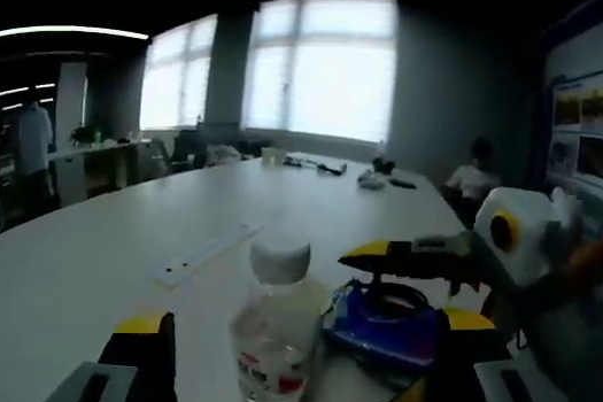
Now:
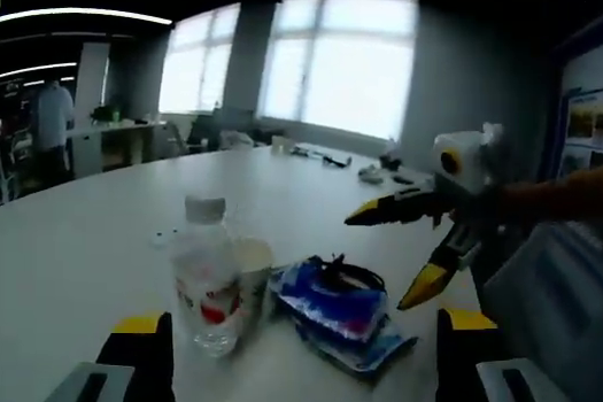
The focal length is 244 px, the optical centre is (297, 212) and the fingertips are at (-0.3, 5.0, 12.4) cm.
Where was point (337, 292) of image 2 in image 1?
[394, 318]
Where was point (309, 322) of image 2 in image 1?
[373, 356]
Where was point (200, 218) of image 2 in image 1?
[280, 278]
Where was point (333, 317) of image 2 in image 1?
[398, 347]
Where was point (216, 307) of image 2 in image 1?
[296, 376]
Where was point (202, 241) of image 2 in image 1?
[282, 305]
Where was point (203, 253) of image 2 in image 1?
[282, 318]
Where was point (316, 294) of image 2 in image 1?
[372, 324]
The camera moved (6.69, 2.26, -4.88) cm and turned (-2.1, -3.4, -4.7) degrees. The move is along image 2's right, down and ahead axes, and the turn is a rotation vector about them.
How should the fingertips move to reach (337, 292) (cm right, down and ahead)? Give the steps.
In image 1: (394, 318)
Lens distortion: too large to triangulate
Estimated depth ≈ 30.6 cm
Right of the camera ≈ 5.2 cm
Down from the camera ≈ 10.5 cm
From the fingertips = (right, down, depth) − fingertips = (5.2, 10.5, 30.6) − (-0.3, 5.0, 12.4) = (5.5, 5.5, 18.2) cm
Would closing now pinch that exact spot? no
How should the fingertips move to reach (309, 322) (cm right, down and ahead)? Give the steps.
In image 1: (373, 356)
Lens distortion: too large to triangulate
Estimated depth ≈ 26.4 cm
Right of the camera ≈ 1.4 cm
Down from the camera ≈ 12.8 cm
From the fingertips = (right, down, depth) − fingertips = (1.4, 12.8, 26.4) − (-0.3, 5.0, 12.4) = (1.7, 7.8, 14.0) cm
Would closing now pinch that exact spot? no
